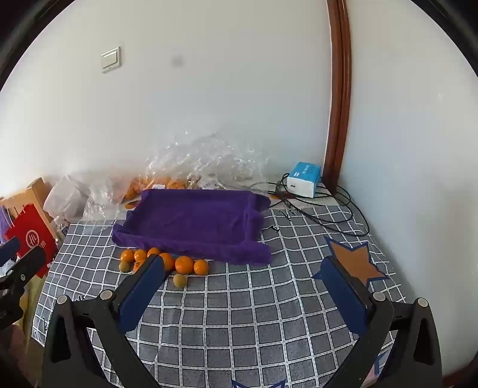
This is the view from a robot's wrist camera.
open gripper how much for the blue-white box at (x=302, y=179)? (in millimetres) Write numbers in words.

Ninety-one millimetres

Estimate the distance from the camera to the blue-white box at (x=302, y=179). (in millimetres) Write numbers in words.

Five hundred thirty-five millimetres

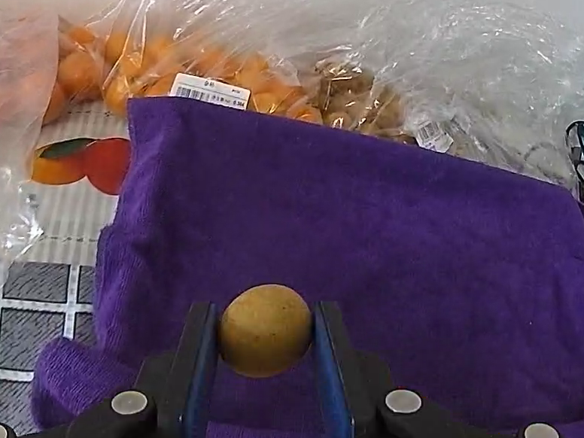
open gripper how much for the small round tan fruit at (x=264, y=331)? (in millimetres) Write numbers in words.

Twenty-three millimetres

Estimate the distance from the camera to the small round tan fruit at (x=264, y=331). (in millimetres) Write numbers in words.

One hundred seven millimetres

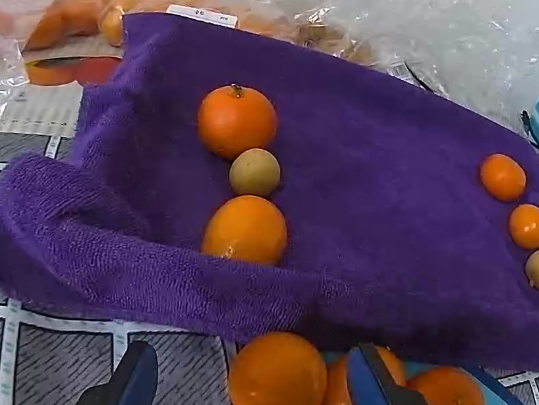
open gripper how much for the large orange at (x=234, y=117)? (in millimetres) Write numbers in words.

Forty-one millimetres

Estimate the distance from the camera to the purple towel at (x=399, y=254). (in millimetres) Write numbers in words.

Two hundred five millimetres

